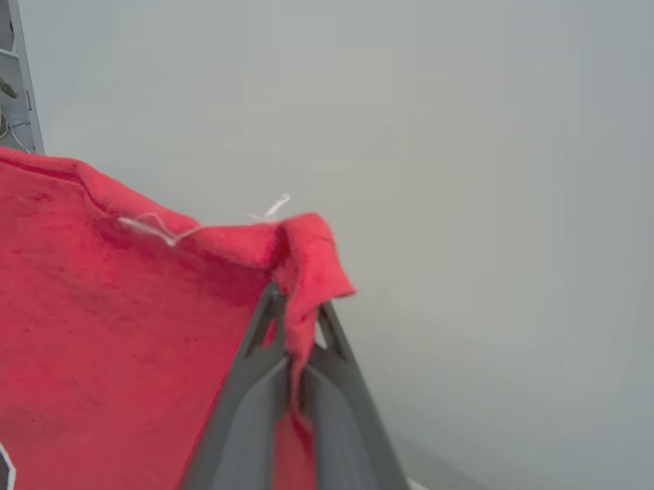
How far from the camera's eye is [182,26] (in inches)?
19.37

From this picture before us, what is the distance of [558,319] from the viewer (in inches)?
17.92

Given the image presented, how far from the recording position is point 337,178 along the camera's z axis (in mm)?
491

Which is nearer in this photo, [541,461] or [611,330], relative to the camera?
[611,330]

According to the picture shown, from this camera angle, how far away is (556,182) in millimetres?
398

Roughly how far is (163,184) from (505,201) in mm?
462

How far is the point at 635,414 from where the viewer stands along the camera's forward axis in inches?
18.30

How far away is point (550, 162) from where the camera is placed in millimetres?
393

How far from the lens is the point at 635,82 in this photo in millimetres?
342

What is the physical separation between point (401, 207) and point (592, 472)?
1.245 feet

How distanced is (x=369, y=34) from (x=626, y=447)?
0.504 metres

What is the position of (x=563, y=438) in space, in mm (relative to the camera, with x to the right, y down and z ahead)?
(266, 220, 516)

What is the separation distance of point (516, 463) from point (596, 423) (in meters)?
0.124

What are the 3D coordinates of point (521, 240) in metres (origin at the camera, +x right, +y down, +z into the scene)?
(0.182, -0.004, 0.434)

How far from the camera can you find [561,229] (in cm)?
41.4

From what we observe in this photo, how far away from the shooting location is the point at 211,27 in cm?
47.6

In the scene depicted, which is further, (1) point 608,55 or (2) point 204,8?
(2) point 204,8

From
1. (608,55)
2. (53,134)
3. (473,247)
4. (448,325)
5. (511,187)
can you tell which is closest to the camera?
(608,55)

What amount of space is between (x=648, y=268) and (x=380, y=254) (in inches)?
9.51

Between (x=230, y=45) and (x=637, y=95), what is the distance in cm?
37.8

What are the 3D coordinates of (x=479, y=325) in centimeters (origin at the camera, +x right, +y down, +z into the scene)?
(16.5, 9.0, 49.8)

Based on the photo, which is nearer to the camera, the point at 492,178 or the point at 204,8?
the point at 492,178

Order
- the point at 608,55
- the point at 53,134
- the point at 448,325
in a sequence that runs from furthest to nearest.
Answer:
the point at 53,134 → the point at 448,325 → the point at 608,55
